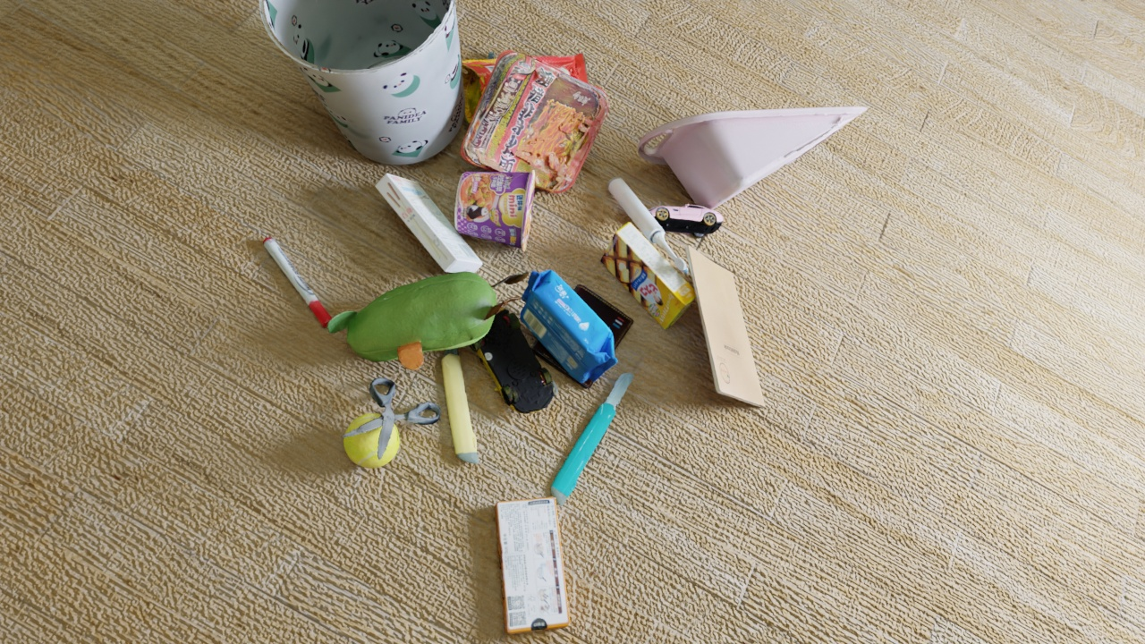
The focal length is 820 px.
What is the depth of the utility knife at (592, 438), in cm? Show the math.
Edges: (626, 372), (556, 499)
True size across the view ~ 18.9 cm
Size in pixels = sqrt((626 - 556)**2 + (499 - 372)**2) = 145 px
Distance = focal length * true size / size in pixels = 820 * 18.9 / 145 = 106.9 cm
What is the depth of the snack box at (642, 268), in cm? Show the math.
Edges: (612, 237), (684, 310)
True size across the view ~ 14.2 cm
Size in pixels = sqrt((684 - 612)**2 + (310 - 237)**2) = 103 px
Distance = focal length * true size / size in pixels = 820 * 14.2 / 103 = 113.0 cm
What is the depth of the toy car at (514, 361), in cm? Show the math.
Edges: (494, 316), (547, 406)
True size across the view ~ 13.6 cm
Size in pixels = sqrt((547 - 494)**2 + (406 - 316)**2) = 104 px
Distance = focal length * true size / size in pixels = 820 * 13.6 / 104 = 107.2 cm
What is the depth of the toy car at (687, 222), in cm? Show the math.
Edges: (650, 211), (721, 225)
True size across the view ~ 10.7 cm
Size in pixels = sqrt((721 - 650)**2 + (225 - 211)**2) = 72 px
Distance = focal length * true size / size in pixels = 820 * 10.7 / 72 = 121.9 cm
